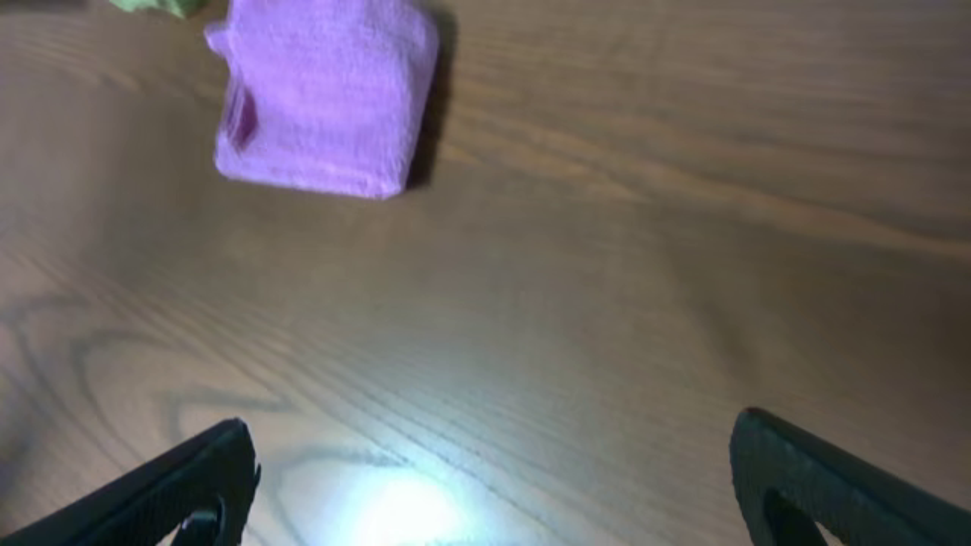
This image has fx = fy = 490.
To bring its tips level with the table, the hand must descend 6.6 in.
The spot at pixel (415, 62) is 1.2 in above the table.
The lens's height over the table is 10.4 in.
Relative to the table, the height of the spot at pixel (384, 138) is 1.2 in.
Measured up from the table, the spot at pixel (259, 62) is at 2.2 in.
